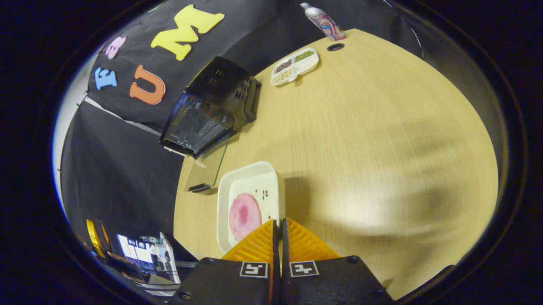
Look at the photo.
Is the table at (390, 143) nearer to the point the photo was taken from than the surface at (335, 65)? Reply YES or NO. YES
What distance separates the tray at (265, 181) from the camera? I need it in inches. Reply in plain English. The tray at (265, 181) lies at roughly 7.4 in from the camera.
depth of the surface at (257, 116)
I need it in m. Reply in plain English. Looking through the camera, the surface at (257, 116) is about 0.404 m away.
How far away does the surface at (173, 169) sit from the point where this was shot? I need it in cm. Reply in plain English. In this image, the depth of the surface at (173, 169) is roughly 108.1 cm.
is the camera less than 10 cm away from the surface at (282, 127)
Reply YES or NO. NO
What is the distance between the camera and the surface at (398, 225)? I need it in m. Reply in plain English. From where the picture was taken, the surface at (398, 225) is about 0.106 m away.
